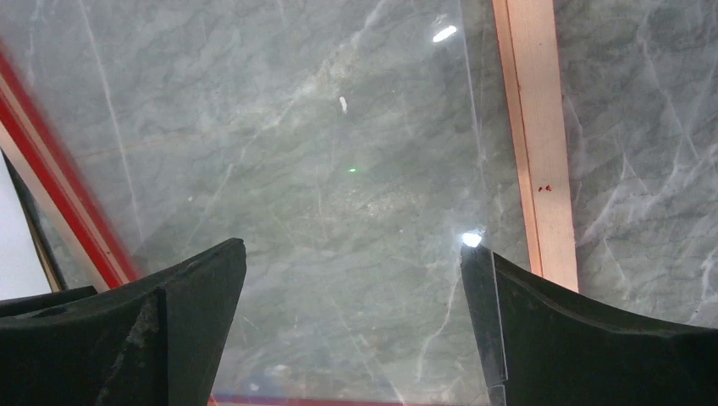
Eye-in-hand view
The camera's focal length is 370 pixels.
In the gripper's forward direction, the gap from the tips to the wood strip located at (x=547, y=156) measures 4 centimetres.
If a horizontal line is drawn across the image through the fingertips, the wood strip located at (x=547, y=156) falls above it.
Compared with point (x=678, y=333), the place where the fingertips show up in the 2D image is higher.
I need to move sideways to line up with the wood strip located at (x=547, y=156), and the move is 9 centimetres right.
